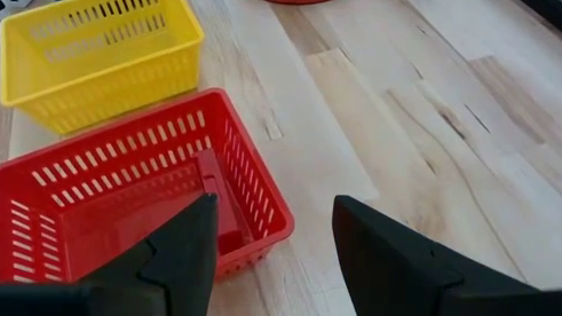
The left/right displacement of the red basket near (133,196) relative to the tool tip is 89 mm left.
Along where the gripper points, the separation between its tips and the red basket near (133,196) is 144 mm.
